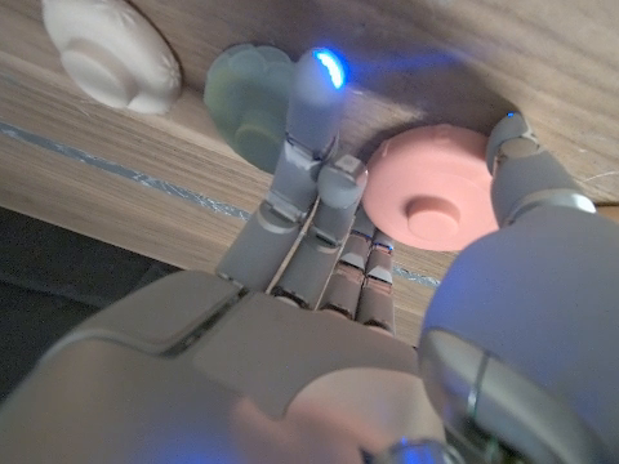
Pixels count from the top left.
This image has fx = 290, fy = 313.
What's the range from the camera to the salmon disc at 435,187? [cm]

The depth is 12 cm.

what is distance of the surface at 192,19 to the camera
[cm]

Approximately 13 cm.

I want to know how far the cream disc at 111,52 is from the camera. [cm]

13 cm from the camera.

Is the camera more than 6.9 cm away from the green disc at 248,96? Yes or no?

yes

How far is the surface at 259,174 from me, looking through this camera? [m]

The depth is 0.20 m.

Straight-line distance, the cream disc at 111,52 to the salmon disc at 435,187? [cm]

~14 cm

